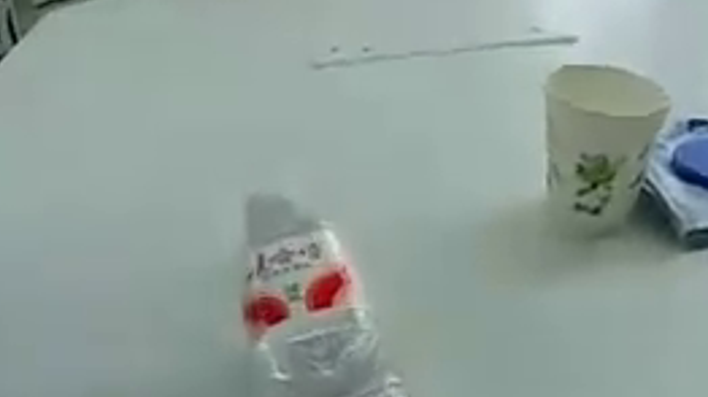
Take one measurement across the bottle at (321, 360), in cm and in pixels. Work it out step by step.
True span ≈ 4.2 cm
Opposite edges: (266, 379), (379, 341)
Span in pixels = √((379 - 266)² + (379 - 341)²) = 119 px
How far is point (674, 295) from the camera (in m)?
0.280
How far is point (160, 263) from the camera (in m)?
0.311
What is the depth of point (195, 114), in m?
0.455
